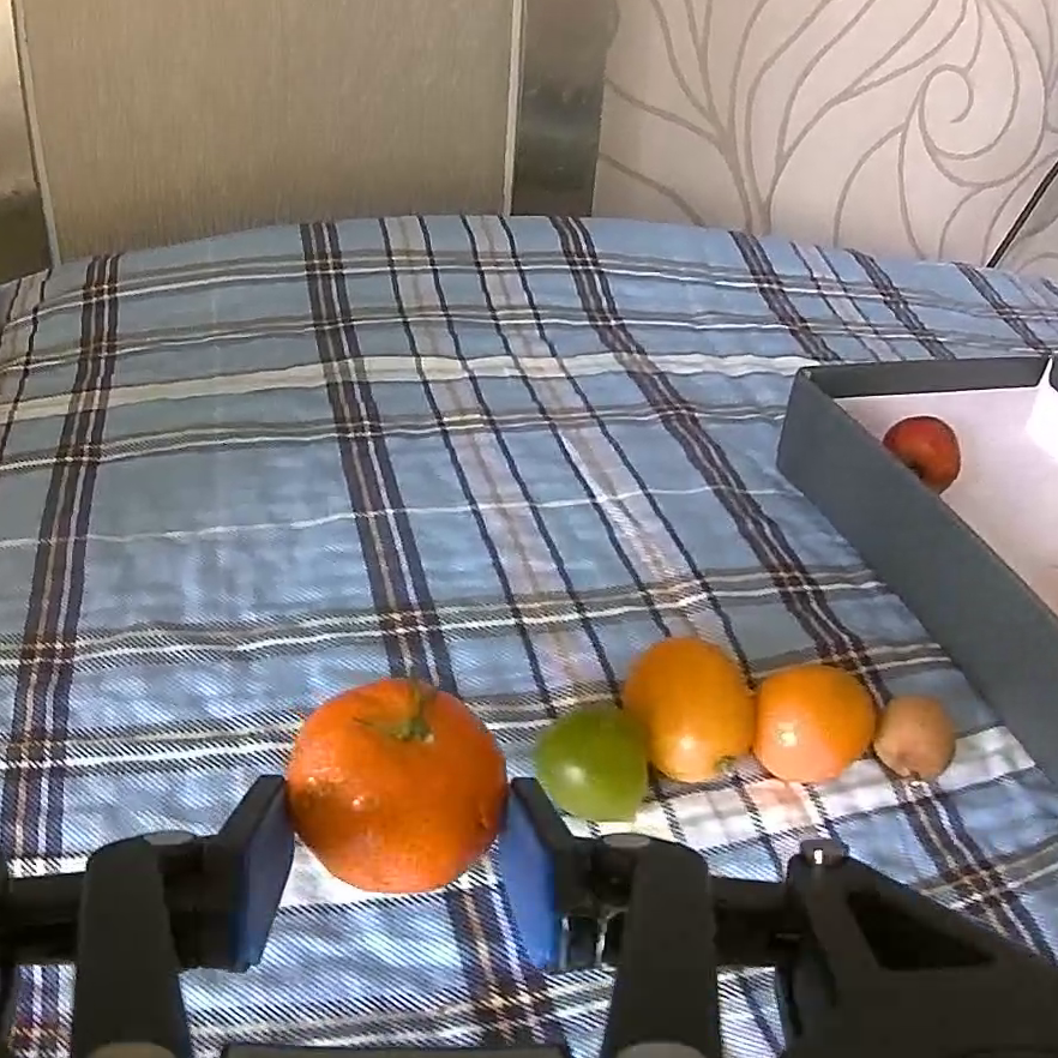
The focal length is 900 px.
Prompt: The green fruit seen at x=591, y=761 is not as close as the orange tangerine seen at x=397, y=783 to which side edge of the photo, right or left?
Response: left

Prompt: Would the test x < width / 2 evaluate to true for the small brown fruit seen at x=917, y=738?
Response: no

Prompt: If I nudge the orange tangerine seen at x=397, y=783 closer to the green fruit seen at x=591, y=761, which way does it travel in the photo, left or right?
Response: right

Prompt: If the small brown fruit seen at x=917, y=738 is the target, which direction of camera turn would correct the aim, right or left?
Response: right

